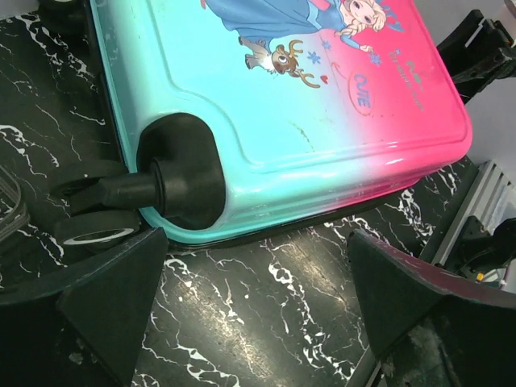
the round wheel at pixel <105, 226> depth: 7.9 inches.
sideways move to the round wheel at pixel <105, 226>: 3.8 inches left.
